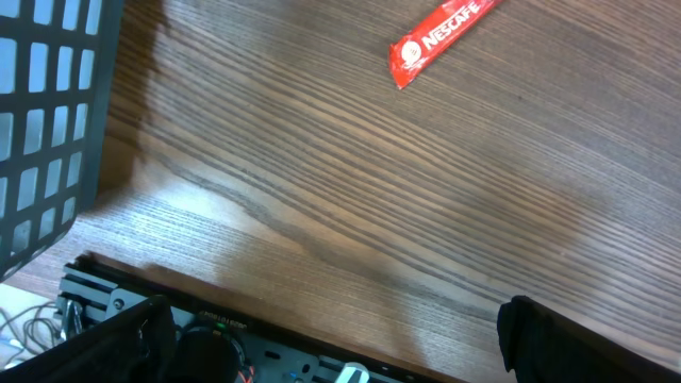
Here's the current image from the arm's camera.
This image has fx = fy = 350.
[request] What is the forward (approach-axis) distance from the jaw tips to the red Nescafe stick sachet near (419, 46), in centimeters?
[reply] approx. 21.9 cm
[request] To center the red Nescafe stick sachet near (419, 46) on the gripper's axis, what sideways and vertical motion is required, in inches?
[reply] 2.4 in to the right, 2.2 in up
